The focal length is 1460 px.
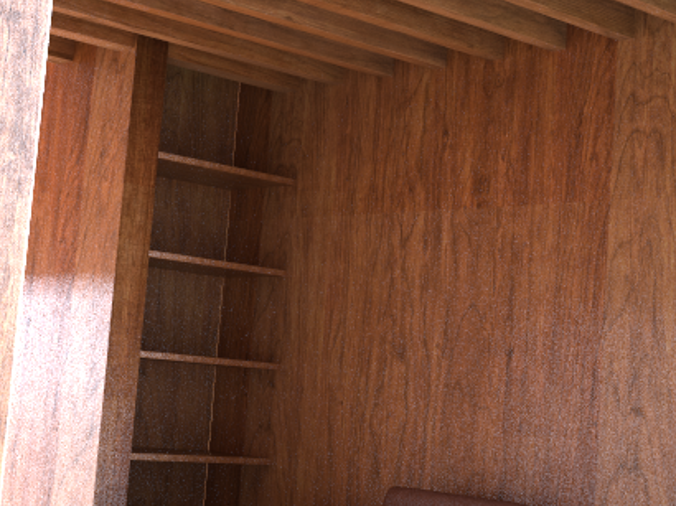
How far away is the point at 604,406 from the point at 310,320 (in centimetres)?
146

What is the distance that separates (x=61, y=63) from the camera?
5.85 meters

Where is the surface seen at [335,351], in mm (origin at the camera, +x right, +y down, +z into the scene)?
(-11, 383, 5702)

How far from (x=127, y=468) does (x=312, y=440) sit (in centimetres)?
75

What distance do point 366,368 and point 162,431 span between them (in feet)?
3.28

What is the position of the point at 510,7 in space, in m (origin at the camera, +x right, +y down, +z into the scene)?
(0.57, -0.82, 4.85)

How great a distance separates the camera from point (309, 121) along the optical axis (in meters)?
5.98

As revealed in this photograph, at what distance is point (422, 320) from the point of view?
5.38m

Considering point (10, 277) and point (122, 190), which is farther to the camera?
point (122, 190)

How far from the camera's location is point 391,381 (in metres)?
5.46

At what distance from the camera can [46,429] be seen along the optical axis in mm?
5588

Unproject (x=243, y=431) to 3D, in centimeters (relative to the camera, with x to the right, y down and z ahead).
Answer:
(-39, 73, 605)

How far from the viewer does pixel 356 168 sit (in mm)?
5736

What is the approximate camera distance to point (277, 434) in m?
5.89

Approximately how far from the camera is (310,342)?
581cm

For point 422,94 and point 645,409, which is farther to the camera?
point 422,94

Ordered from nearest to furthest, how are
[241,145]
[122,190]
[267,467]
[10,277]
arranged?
[10,277]
[122,190]
[267,467]
[241,145]

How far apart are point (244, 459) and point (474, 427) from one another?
1081mm

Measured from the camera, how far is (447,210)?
536 centimetres

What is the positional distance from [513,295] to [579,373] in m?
0.39

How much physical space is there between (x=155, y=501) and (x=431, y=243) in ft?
5.36

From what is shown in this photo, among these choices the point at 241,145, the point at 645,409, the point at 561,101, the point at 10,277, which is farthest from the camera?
the point at 241,145

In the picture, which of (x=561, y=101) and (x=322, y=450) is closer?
(x=561, y=101)
